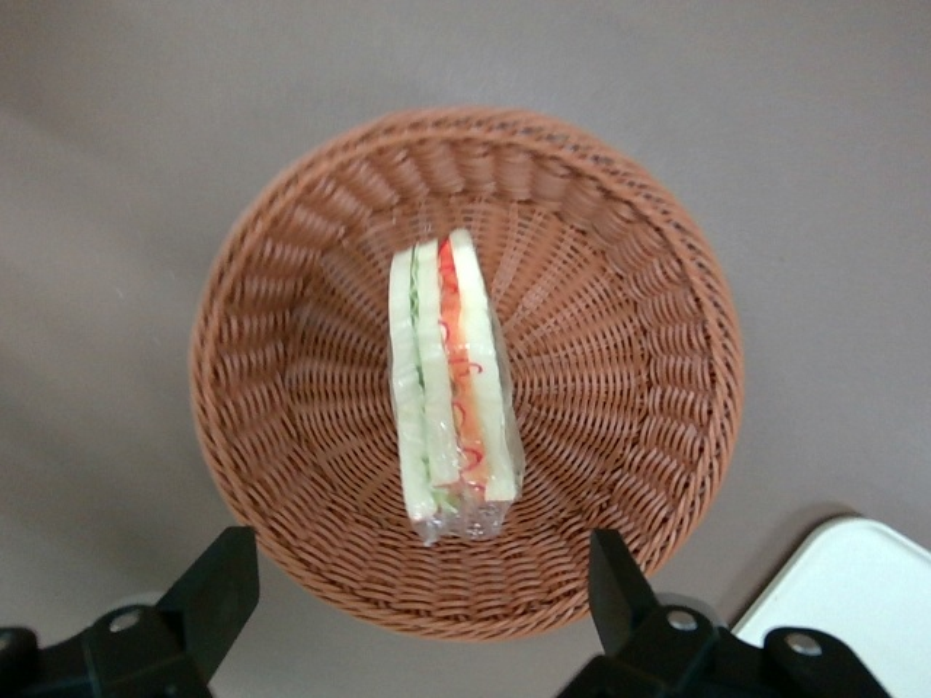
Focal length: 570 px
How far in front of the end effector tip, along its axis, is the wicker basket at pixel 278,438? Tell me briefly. 17.6 centimetres more.
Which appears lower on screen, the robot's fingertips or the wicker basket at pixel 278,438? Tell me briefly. The robot's fingertips are lower in the photo.
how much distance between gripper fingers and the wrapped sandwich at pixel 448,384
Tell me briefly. 9.4 centimetres.
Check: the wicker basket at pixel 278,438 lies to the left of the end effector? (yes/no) Yes.
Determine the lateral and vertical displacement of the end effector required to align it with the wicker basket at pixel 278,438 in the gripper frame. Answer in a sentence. Aligning the claw with the wicker basket at pixel 278,438 in the gripper frame takes 10.2 centimetres left and 2.7 centimetres down.
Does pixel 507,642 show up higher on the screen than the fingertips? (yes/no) No.
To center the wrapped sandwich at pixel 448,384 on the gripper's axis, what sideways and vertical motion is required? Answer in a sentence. The gripper should go 0.4 centimetres right and 2.6 centimetres up.
